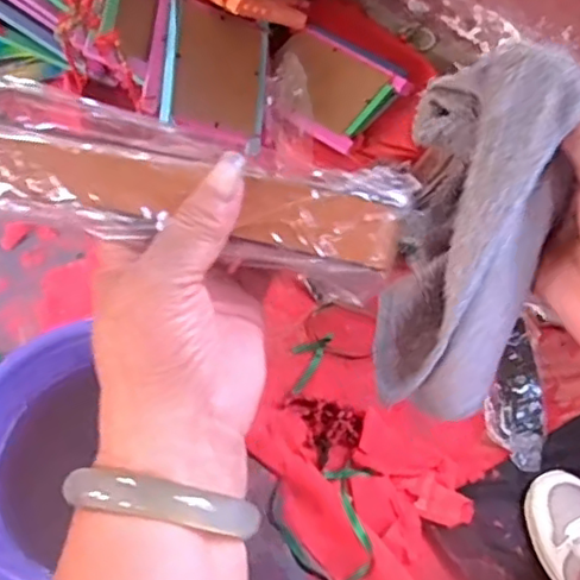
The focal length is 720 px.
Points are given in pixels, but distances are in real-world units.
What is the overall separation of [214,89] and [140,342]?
0.862m

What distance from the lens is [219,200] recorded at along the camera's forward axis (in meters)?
0.280

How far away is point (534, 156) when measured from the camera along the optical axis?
10.92 inches

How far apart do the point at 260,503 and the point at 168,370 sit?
23.26 inches

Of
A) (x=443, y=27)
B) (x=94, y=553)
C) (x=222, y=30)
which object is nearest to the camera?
(x=94, y=553)

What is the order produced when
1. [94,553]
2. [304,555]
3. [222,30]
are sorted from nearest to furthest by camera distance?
1. [94,553]
2. [304,555]
3. [222,30]

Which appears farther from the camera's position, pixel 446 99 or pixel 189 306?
pixel 446 99

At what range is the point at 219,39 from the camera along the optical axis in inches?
42.13

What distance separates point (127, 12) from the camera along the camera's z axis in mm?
1018

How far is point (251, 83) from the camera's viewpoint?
1.097m

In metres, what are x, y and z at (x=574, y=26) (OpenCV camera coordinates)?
(0.412, -0.381, 1.016)

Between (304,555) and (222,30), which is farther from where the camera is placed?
(222,30)

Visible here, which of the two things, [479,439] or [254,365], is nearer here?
[254,365]

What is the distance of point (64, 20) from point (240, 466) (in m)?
0.935

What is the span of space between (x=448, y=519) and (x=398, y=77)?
0.656 m

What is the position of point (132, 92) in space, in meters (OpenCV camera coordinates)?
(-0.237, -0.298, 1.076)

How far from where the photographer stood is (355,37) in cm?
119.0

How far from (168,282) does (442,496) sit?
61.7 cm

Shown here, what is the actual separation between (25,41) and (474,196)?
104.6cm

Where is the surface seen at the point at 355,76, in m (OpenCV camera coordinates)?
(0.103, -0.333, 1.107)

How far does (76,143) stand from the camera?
289 millimetres

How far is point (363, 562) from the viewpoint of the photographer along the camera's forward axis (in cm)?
76.2

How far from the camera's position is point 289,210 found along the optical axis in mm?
291
